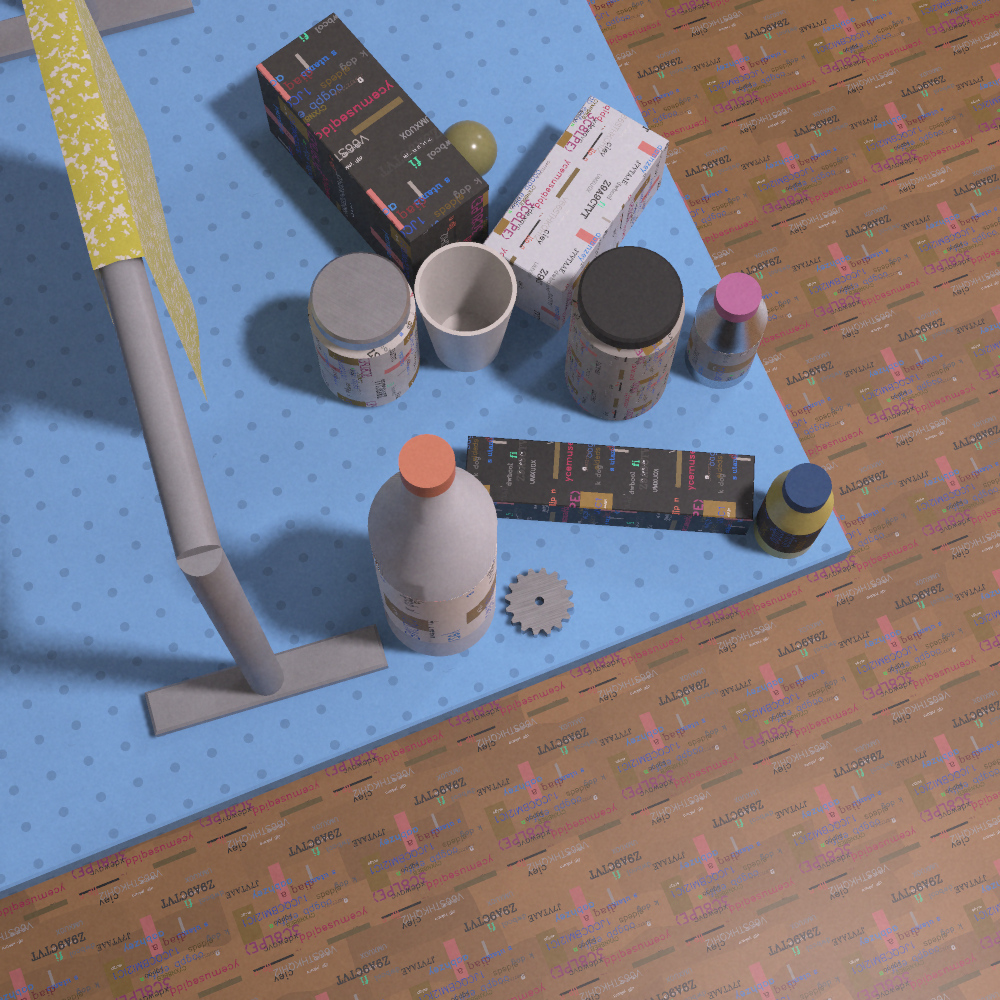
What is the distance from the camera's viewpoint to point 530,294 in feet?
4.25

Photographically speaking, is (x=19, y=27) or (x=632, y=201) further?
(x=19, y=27)

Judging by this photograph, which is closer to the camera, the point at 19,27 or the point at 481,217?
the point at 481,217

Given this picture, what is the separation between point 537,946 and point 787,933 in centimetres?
28.4

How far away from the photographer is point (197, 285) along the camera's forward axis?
1.33 m

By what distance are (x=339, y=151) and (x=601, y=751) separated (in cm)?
107.5

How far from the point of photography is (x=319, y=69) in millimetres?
1283

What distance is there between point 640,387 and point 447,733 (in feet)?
3.30

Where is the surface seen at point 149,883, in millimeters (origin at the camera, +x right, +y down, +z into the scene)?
(-400, 438, 2122)

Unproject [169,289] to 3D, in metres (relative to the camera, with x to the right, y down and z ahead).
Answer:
(-0.196, -0.125, 1.105)

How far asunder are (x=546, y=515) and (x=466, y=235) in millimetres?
207

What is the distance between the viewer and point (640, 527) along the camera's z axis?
1.28 metres

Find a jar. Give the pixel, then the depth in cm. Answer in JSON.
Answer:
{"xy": [623, 332], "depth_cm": 117.2}

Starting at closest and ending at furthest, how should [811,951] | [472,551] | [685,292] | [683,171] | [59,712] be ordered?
[472,551], [59,712], [685,292], [811,951], [683,171]

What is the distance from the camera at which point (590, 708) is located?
2.19 metres

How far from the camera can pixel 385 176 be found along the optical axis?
4.130 ft

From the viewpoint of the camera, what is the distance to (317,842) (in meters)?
2.14

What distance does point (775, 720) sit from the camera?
2.18 m
